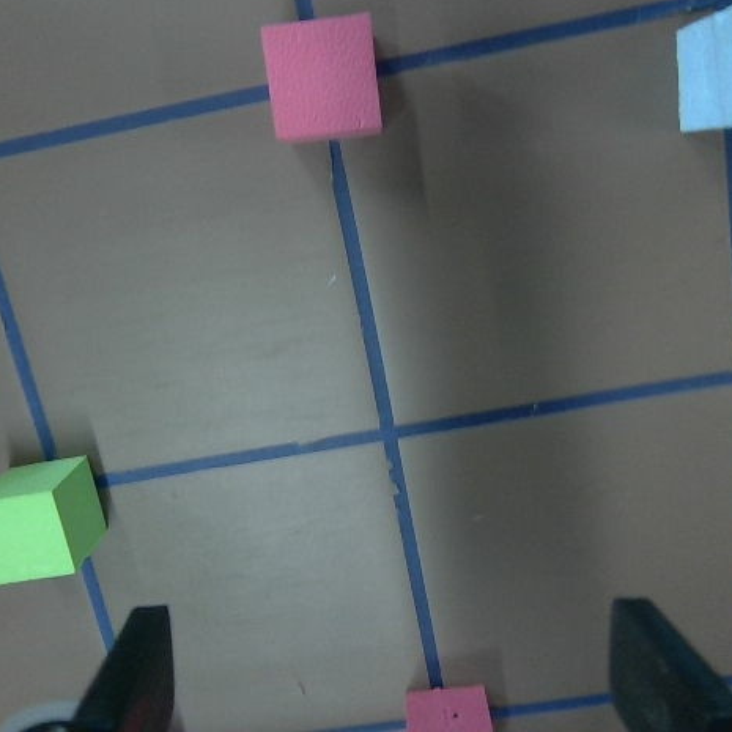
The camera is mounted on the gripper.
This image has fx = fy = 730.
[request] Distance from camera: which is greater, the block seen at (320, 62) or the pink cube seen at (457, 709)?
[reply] The pink cube.
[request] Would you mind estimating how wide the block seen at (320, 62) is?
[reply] Around 5.8cm.
